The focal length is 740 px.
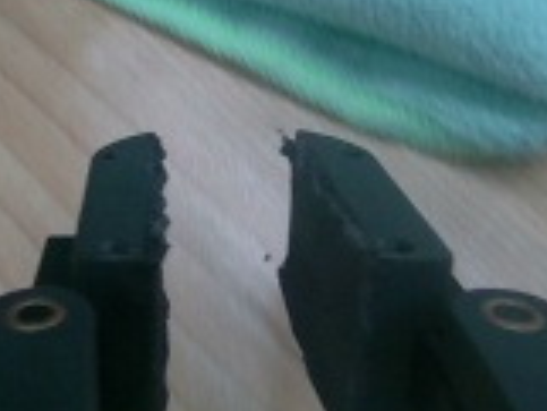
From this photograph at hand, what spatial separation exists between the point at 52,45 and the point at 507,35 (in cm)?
9.3

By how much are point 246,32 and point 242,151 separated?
0.084 feet

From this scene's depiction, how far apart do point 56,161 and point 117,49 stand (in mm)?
29

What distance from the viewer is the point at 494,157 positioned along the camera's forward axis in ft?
0.486

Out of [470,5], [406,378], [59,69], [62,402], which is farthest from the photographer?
[59,69]

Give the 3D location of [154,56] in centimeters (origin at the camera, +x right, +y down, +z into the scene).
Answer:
(-2.6, -3.3, 15.7)

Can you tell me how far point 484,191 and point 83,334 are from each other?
0.319 feet

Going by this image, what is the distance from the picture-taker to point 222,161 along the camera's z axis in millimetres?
147

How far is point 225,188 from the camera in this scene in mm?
145

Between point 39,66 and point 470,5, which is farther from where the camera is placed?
point 39,66

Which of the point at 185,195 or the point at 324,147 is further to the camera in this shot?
the point at 185,195

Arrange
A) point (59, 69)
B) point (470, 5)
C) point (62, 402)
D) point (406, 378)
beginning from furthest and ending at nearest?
point (59, 69)
point (470, 5)
point (406, 378)
point (62, 402)

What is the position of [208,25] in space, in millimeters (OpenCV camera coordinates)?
(-14, -38, 154)

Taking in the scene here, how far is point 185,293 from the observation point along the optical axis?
137mm

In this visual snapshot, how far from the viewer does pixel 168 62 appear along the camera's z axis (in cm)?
15.6

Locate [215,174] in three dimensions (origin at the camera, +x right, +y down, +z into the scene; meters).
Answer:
(-0.012, -0.006, 0.146)

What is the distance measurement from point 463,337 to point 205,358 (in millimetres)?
70

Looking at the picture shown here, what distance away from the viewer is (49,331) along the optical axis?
0.067 meters

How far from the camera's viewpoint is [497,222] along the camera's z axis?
0.470 feet

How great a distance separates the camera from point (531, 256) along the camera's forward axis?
0.462ft

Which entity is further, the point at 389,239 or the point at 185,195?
the point at 185,195

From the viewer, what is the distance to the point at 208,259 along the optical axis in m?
0.140

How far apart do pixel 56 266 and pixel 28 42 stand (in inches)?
3.54
